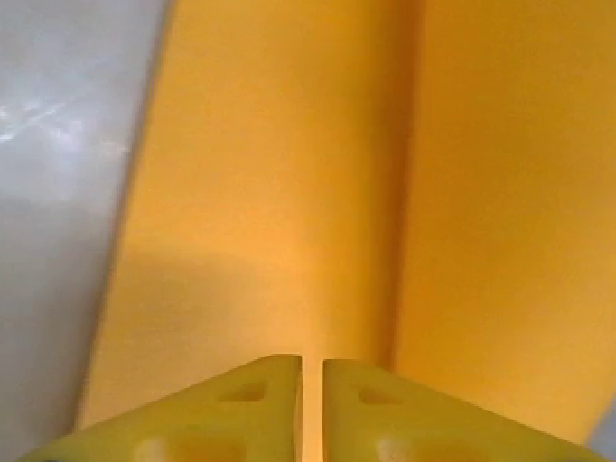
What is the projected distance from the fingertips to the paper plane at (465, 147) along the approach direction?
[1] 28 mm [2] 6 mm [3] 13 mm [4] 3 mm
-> [1]
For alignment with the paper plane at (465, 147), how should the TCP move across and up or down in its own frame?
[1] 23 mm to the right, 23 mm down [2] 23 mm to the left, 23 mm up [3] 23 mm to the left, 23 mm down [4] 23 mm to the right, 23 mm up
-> [4]
